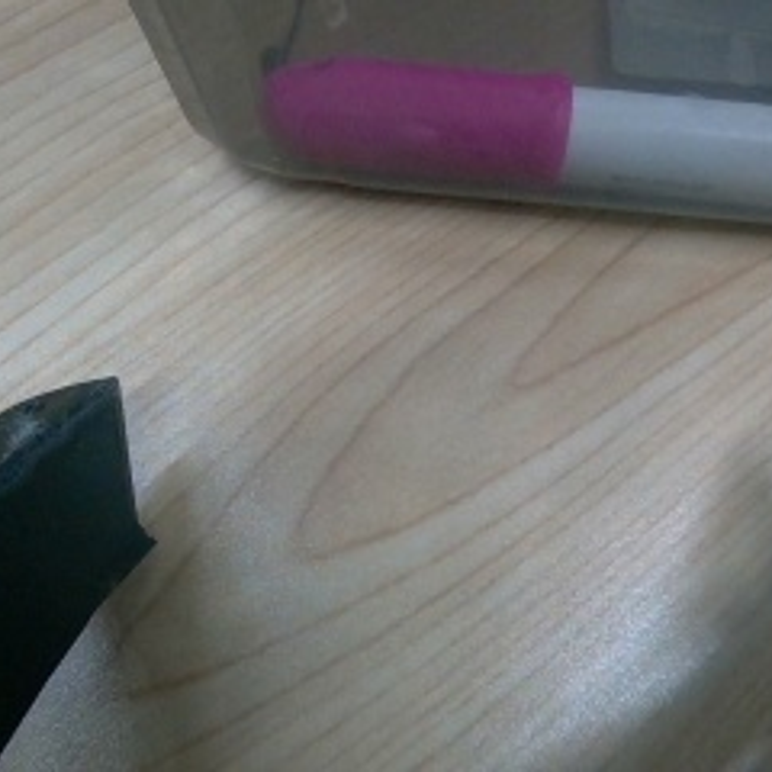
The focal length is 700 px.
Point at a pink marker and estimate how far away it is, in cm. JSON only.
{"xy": [419, 123], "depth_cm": 10.5}
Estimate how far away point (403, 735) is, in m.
0.09
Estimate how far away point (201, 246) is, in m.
0.12
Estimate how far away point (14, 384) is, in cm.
10.7
